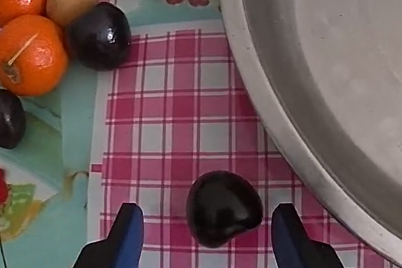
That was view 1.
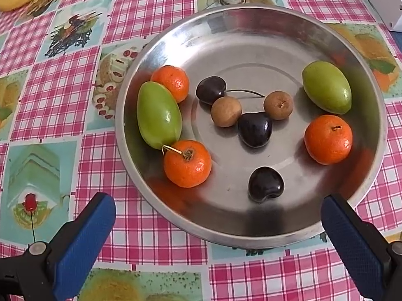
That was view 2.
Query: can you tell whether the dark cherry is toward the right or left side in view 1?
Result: Left
